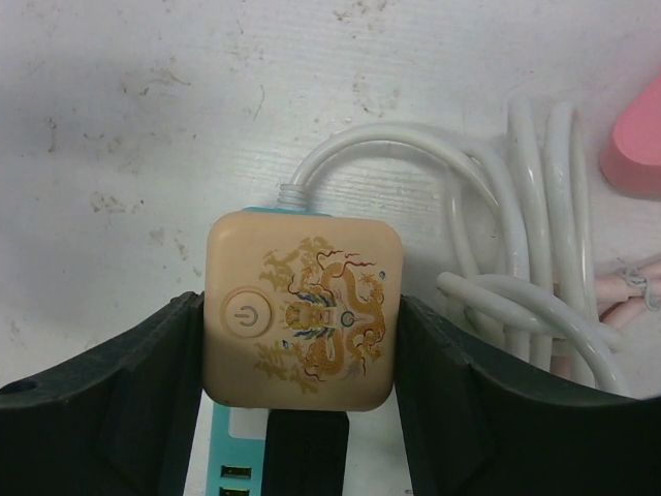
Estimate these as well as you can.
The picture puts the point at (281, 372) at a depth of 122 mm.
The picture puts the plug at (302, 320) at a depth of 123 mm.
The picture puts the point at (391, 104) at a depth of 214 mm.
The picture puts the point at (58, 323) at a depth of 241 mm.
